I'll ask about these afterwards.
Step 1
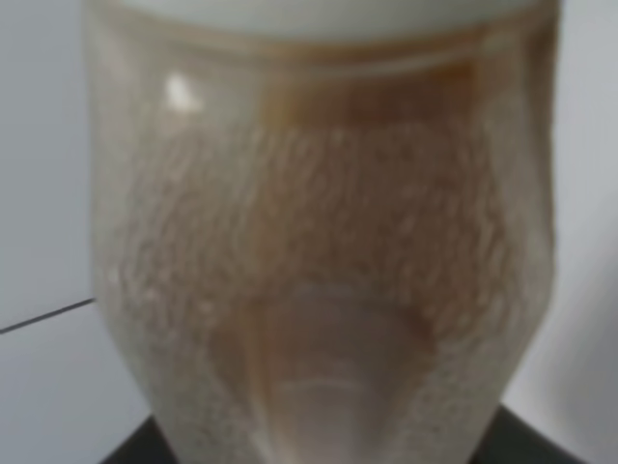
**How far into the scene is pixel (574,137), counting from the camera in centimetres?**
19.9 centimeters

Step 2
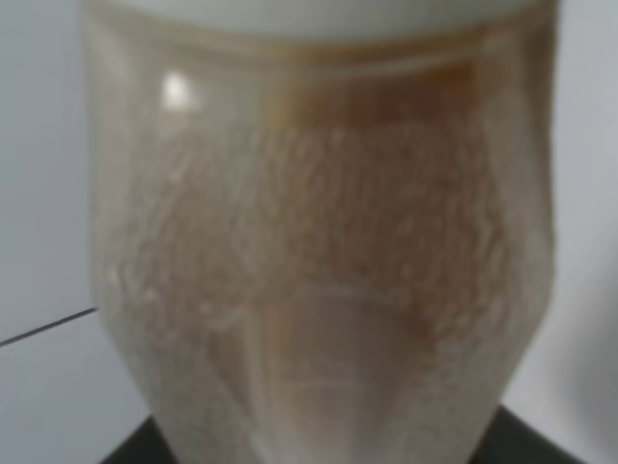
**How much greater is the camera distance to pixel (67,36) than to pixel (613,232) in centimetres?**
21.4 centimeters

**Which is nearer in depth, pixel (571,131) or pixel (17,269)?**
pixel (571,131)

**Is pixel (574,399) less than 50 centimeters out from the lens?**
yes

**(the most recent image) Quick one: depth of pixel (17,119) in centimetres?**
42.3 centimeters

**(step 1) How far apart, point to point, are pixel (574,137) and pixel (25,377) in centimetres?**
44.5 centimeters

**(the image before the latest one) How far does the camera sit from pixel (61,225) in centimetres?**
43.0 centimeters

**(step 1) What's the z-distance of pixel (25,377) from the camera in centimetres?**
47.5 centimeters

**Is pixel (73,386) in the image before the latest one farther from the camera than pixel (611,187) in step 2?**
yes

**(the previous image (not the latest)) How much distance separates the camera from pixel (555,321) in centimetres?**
24.0 centimeters

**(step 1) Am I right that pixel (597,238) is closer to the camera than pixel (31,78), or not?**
yes

